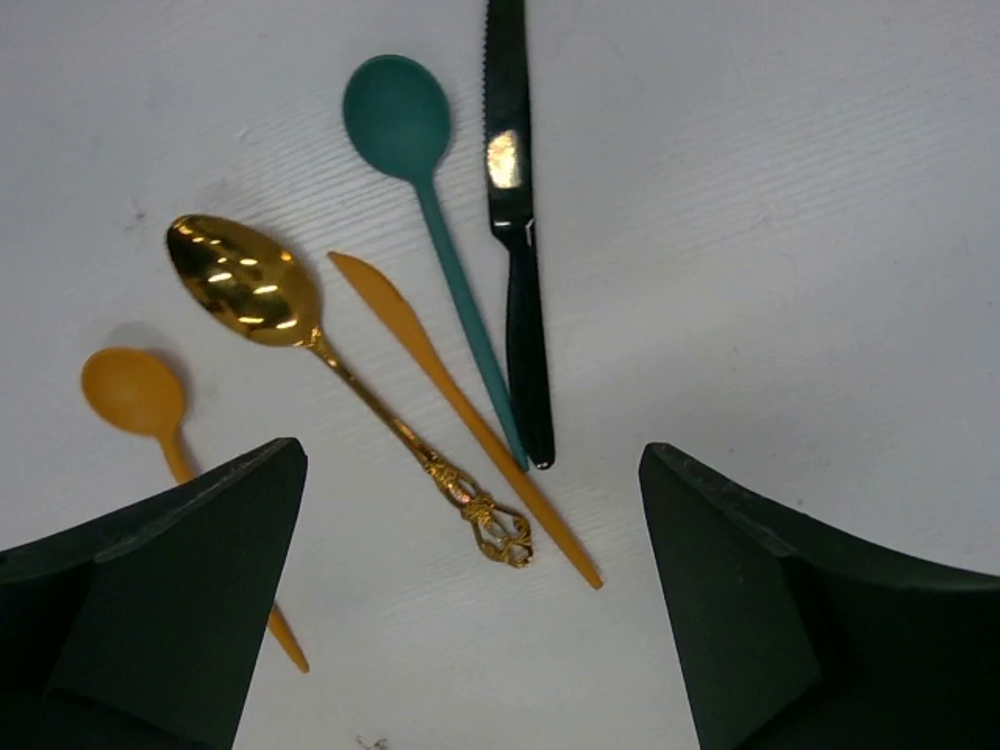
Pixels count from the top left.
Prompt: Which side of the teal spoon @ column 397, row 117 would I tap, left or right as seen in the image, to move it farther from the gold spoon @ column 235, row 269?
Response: Left.

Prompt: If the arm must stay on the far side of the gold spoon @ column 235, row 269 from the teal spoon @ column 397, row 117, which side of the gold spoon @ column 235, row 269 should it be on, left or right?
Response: Left.

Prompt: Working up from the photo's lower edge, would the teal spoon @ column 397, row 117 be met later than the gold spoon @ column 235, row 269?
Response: Yes.

